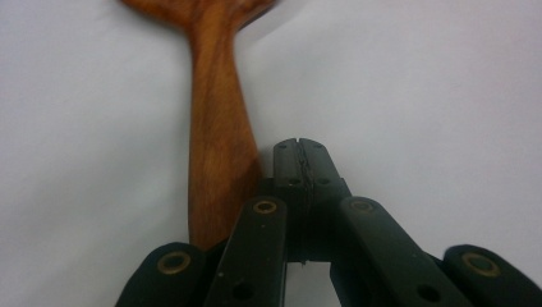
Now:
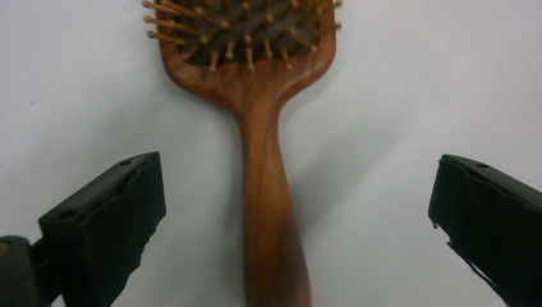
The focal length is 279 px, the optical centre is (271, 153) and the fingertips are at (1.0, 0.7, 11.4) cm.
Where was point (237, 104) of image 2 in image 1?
[184, 15]
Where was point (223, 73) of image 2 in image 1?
out of view
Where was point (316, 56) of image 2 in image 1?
out of view
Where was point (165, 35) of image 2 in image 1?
out of view
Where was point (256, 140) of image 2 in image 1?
[206, 50]
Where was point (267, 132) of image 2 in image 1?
[219, 42]
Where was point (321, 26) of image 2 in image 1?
out of view
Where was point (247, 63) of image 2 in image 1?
out of view
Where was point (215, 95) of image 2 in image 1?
[161, 8]
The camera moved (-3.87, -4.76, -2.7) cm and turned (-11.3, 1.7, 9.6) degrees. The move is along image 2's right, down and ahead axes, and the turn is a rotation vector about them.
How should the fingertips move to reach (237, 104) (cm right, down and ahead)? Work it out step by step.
In image 1: (184, 15)
Lens distortion: small
Without the rotation = (184, 15) rotated by (11.3, -1.7, -9.6) degrees = (133, -43)
Shift in y = -43 - 104 = -147 px
Pixels from centre = -43 - 153 = -196 px
Depth = (focal length * move down - pixels from centre * move ahead) / shift = (279 * (-4.76) - (-196) * (-2.7)) / (-147) = (-1328.04 - 529.2) / (-147) = -1857.24 / (-147) = 12.6 cm
Right of the camera = (x - centre x) * depth / focal length = (237 - 271) * 12.6 / 279 = -1.5 cm
Down from the camera = (y - centre y) * depth / focal length = (104 - 153) * 12.6 / 279 = -2.2 cm
Offset = (right, down, depth) - fingertips = (-1.5, -2.2, 12.6) - (1.0, 0.7, 11.4) = (-2.5, -2.9, 1.2) cm
Between the fingers? no
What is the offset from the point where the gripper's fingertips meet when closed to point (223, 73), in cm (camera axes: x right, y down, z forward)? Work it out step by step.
In image 1: out of view, so can't triangulate
Depth by eye ≈ 12.5 cm
Right of the camera = (x - centre x) * depth / focal length = (223 - 271) * 12.5 / 279 = -2.2 cm
Down from the camera = (y - centre y) * depth / focal length = (73 - 153) * 12.5 / 279 = -3.6 cm
Offset = (right, down, depth) - fingertips = (-2.2, -3.6, 12.5) - (1.0, 0.7, 11.4) = (-3.2, -4.3, 1.1) cm
Between the fingers? no
